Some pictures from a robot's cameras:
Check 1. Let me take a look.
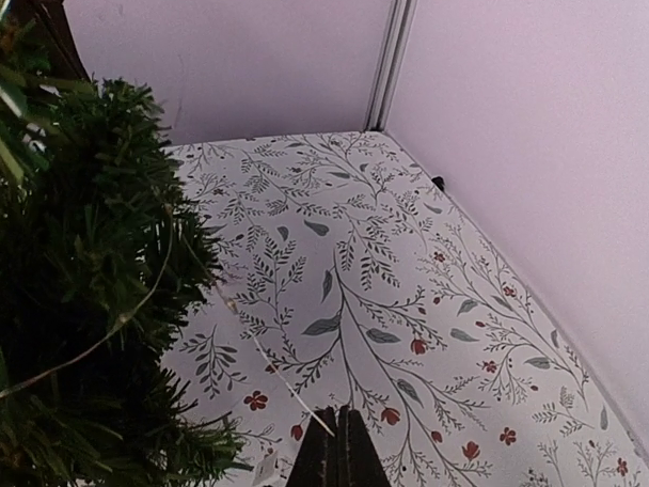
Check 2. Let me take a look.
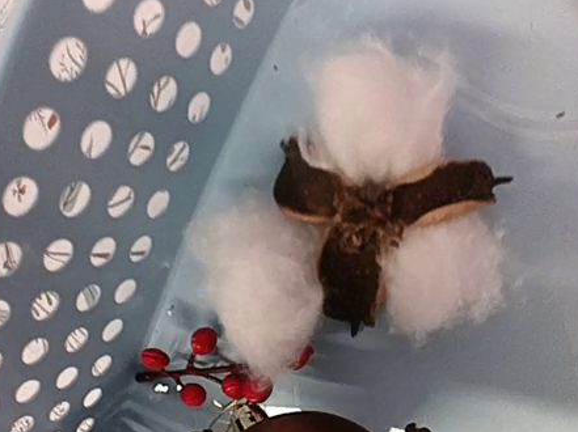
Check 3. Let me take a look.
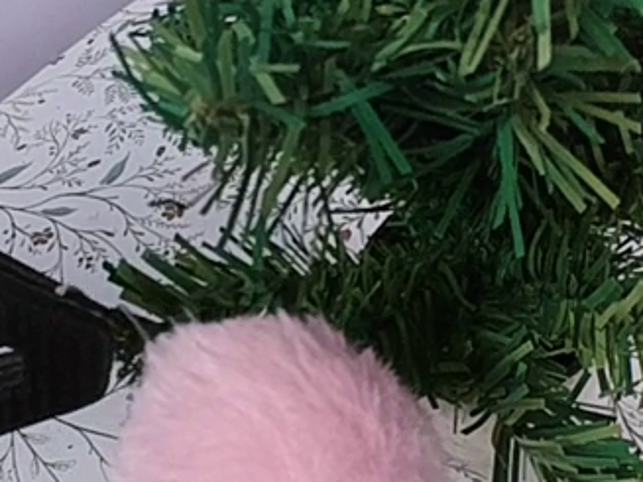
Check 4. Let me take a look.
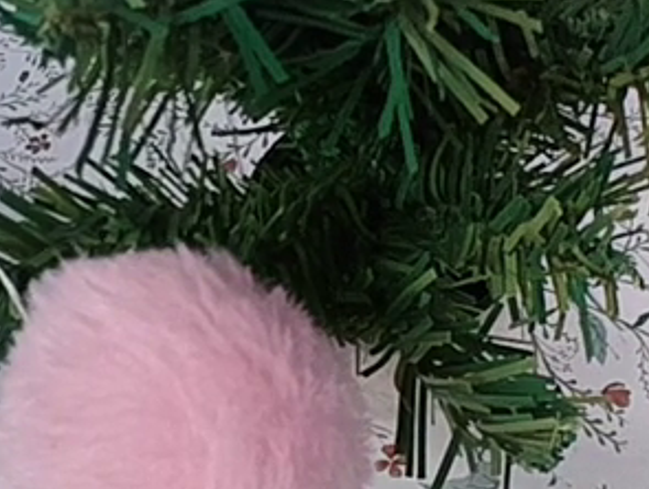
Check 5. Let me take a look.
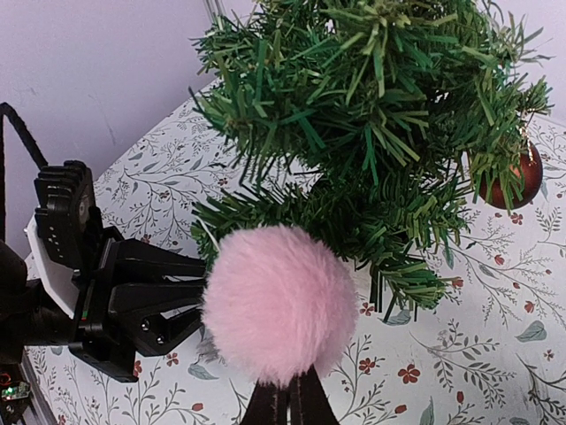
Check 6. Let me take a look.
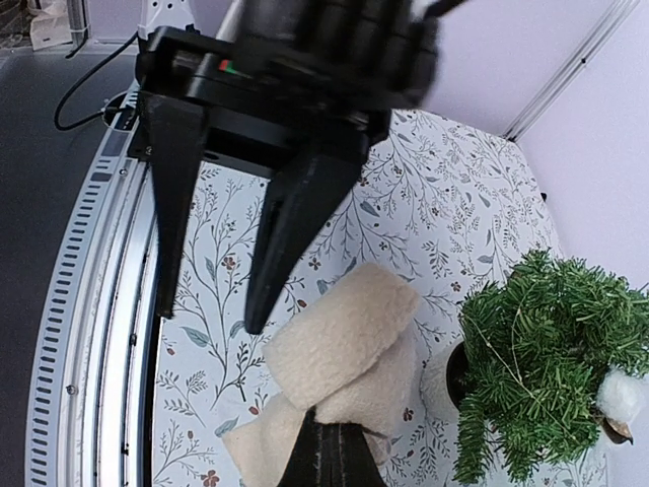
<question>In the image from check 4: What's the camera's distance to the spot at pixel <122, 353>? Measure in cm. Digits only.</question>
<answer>7.9</answer>
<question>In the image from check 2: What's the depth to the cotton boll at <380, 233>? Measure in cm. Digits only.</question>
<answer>10.2</answer>
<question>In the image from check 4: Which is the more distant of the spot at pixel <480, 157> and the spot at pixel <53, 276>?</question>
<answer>spot at pixel <480, 157></answer>
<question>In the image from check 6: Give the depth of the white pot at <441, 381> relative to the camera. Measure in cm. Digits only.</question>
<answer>33.0</answer>
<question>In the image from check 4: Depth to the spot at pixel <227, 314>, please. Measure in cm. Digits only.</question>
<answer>8.4</answer>
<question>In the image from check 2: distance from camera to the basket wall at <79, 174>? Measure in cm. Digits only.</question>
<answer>9.4</answer>
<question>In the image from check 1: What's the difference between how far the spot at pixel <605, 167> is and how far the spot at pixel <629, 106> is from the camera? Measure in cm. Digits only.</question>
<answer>4.3</answer>
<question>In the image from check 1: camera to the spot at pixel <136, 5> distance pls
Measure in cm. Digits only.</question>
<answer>38.2</answer>
